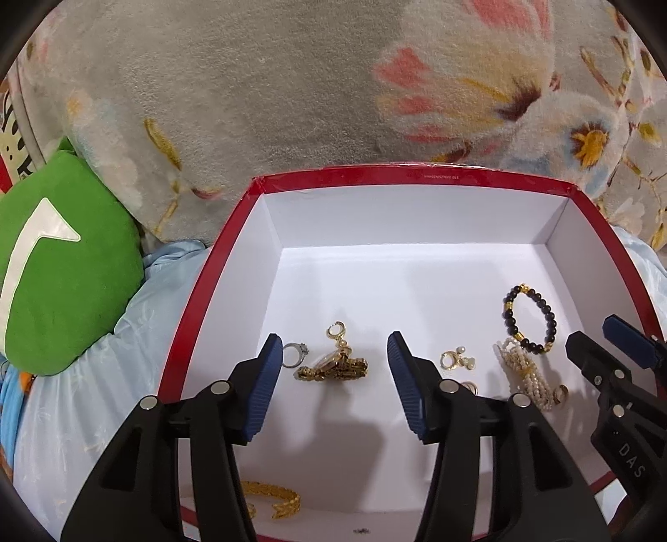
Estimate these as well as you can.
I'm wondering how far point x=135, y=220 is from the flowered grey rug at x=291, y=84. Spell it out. Twenty-eight centimetres.
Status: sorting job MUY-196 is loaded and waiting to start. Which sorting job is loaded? The loaded sorting job is MUY-196.
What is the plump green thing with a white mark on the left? It looks like a green cushion or plush toy.
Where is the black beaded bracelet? It is inside the white box with the red rim, on the right side.
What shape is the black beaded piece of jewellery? A round loop
